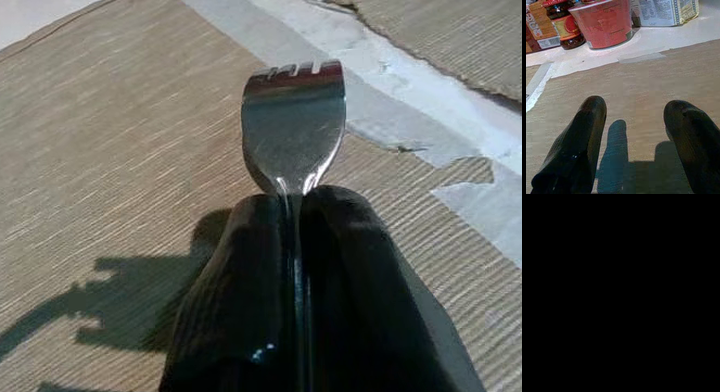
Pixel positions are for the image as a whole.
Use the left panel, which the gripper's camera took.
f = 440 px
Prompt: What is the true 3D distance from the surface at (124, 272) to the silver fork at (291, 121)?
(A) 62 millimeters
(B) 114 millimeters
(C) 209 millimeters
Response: A

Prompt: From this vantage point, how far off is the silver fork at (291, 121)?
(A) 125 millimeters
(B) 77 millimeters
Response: A

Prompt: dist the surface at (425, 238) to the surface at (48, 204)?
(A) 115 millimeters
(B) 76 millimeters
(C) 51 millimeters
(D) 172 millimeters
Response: A

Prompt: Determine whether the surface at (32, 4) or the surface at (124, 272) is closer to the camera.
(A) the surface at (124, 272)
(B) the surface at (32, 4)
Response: A

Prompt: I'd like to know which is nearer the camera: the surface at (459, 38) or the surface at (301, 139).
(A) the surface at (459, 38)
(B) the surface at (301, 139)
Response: B

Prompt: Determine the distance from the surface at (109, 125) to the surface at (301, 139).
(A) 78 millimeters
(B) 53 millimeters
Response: A

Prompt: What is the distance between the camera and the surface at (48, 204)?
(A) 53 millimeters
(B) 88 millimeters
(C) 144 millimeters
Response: C

